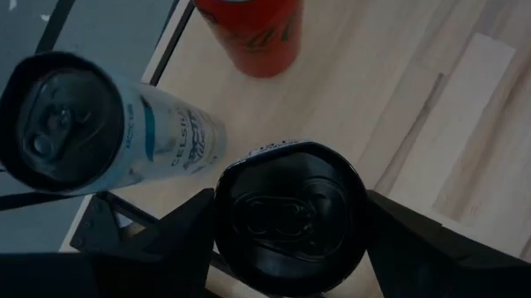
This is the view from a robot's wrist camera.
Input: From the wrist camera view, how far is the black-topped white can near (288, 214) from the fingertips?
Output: Approximately 12mm.
